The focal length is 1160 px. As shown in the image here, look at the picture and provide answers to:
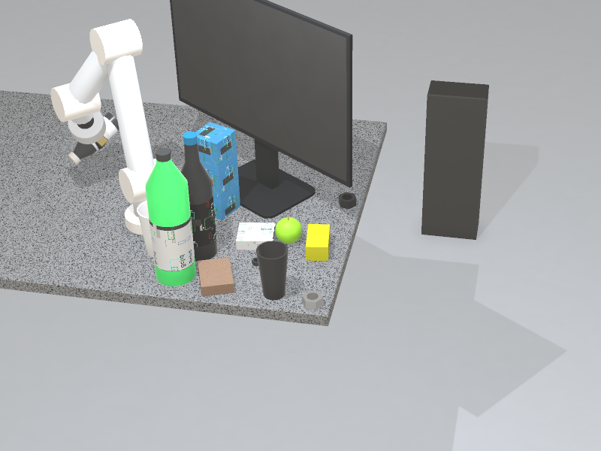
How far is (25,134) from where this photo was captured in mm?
3069

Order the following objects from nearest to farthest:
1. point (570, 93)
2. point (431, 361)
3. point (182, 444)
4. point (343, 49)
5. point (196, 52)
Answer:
point (343, 49), point (196, 52), point (182, 444), point (431, 361), point (570, 93)

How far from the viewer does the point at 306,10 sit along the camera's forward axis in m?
5.86

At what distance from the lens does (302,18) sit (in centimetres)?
243.9

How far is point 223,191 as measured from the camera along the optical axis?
105.34 inches

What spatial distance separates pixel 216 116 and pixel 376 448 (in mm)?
1125

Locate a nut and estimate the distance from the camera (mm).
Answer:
(312, 300), 2422 mm

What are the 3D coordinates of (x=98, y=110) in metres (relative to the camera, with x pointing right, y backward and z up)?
(-0.460, -2.644, 0.260)

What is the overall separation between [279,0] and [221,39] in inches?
133.04

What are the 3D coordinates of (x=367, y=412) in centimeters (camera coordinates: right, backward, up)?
(20.0, -346.4, -55.6)

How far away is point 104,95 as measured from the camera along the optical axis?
516.0 centimetres

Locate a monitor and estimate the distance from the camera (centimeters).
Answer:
[269, 91], 262.6 centimeters

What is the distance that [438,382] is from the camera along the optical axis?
356.2cm

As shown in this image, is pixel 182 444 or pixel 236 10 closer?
pixel 236 10

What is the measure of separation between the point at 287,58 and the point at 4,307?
5.959ft

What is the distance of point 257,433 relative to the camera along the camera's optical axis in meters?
3.40

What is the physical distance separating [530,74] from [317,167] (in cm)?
284.8

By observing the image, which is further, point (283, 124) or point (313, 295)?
point (283, 124)

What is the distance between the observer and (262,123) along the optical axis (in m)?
2.70
